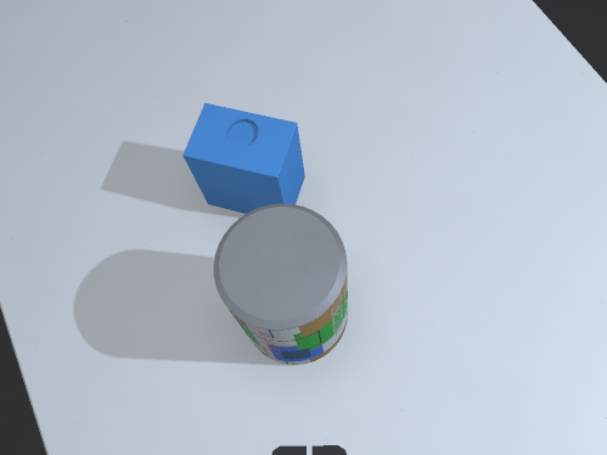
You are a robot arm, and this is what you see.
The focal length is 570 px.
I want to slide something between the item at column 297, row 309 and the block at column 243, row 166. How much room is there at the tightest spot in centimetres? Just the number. 3.5
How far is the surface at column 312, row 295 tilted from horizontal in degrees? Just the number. 0
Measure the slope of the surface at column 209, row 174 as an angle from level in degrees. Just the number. 90
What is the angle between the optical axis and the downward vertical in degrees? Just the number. 24
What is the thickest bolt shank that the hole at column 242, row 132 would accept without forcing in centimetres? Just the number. 2.2
